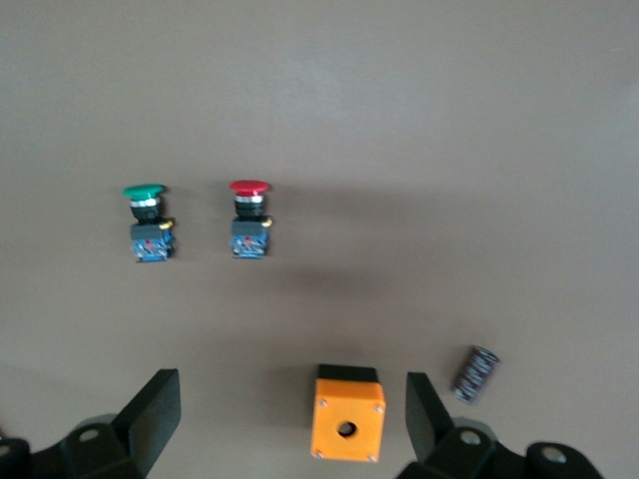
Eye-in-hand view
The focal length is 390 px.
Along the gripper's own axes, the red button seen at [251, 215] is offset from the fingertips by 5.9 cm to the left, 5.9 cm up and 23.7 cm forward.
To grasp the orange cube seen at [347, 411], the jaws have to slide right.
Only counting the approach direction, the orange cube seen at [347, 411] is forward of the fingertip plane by 22.8 cm.
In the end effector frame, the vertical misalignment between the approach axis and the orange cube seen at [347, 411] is 14.9 cm down.
